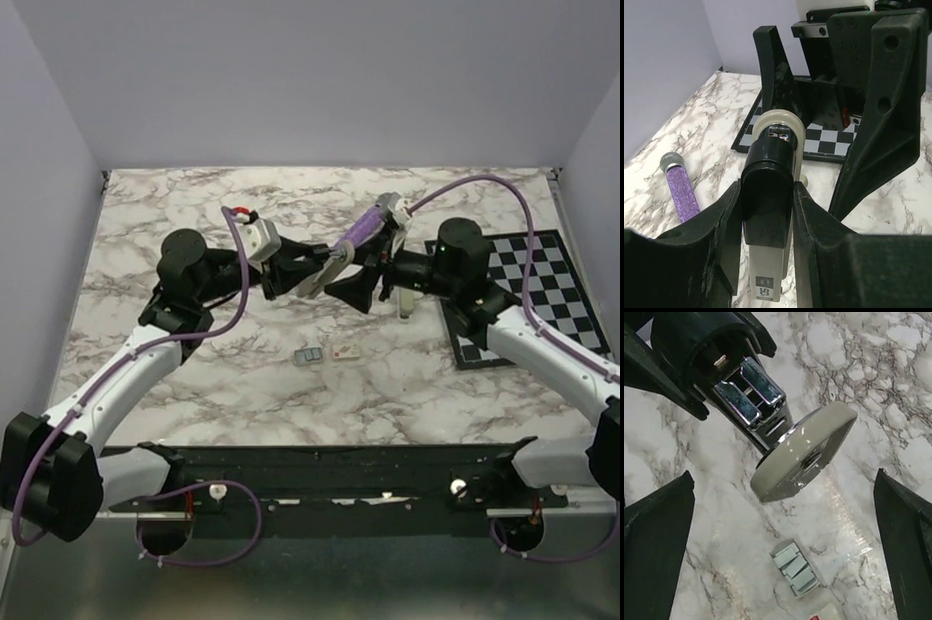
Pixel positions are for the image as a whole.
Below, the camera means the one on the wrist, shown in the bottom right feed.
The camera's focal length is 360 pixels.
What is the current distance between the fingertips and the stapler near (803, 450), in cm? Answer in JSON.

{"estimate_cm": 5.7}

